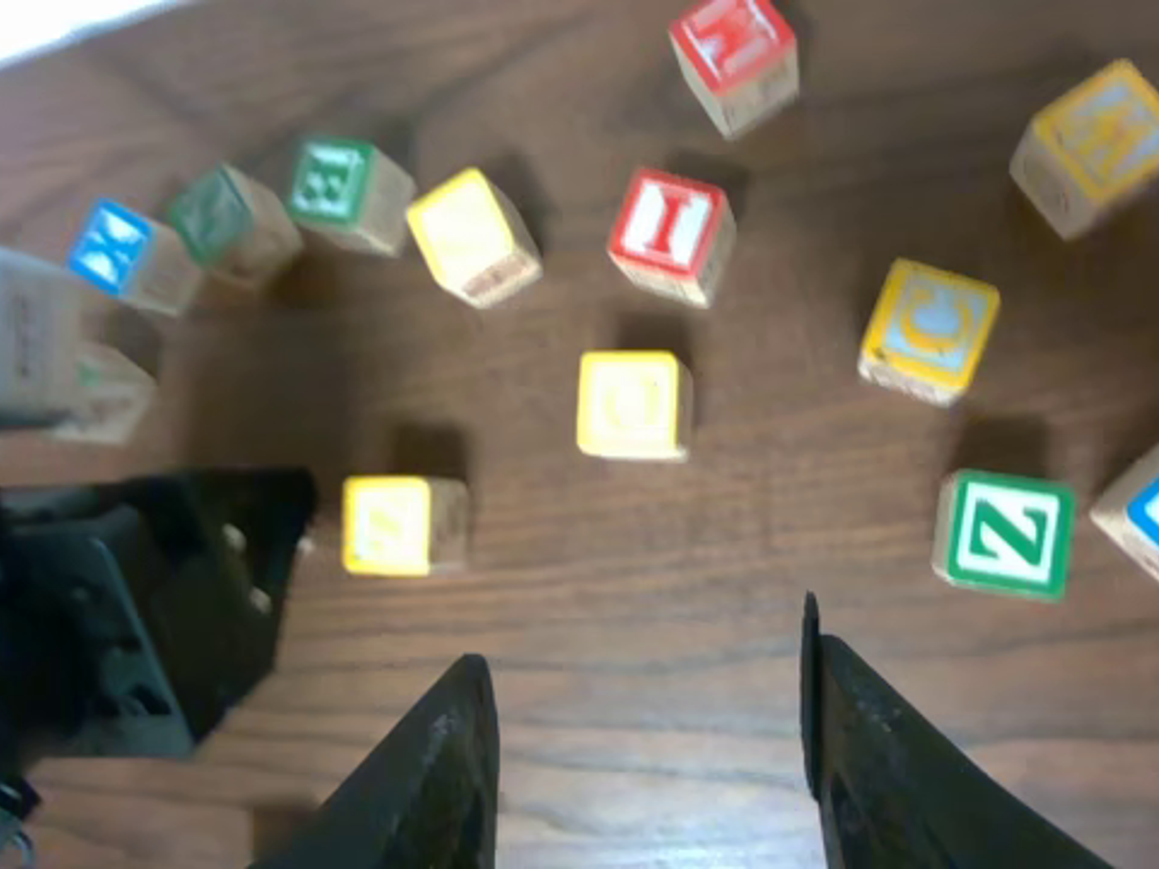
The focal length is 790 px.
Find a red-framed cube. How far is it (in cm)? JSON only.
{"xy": [674, 230], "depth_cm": 23.9}
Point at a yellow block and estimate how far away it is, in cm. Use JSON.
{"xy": [1114, 131], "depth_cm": 21.2}
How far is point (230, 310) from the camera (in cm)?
31.3
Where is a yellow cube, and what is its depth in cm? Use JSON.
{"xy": [938, 310], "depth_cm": 21.8}
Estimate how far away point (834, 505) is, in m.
0.249
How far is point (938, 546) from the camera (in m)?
0.225
